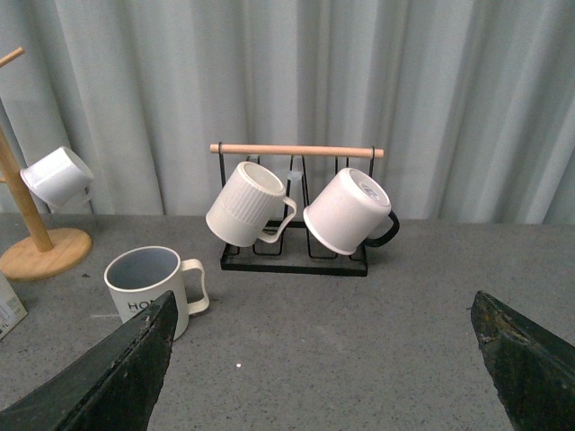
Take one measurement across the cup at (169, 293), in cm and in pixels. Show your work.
Actual size ≈ 13.2 cm
Edge pixels: (105, 272), (208, 306)
Size in pixels = √((208 - 105)² + (306 - 272)²) = 108 px
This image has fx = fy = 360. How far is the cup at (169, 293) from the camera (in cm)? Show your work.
Distance = focal length × actual size / size in pixels = 360 × 13.2 / 108 = 44.0 cm
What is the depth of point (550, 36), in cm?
52.8
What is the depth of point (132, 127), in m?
0.61
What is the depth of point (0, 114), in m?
0.58
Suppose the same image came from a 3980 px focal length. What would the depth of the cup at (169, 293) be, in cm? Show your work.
Distance = focal length × actual size / size in pixels = 3980 × 13.2 / 108 = 486.4 cm
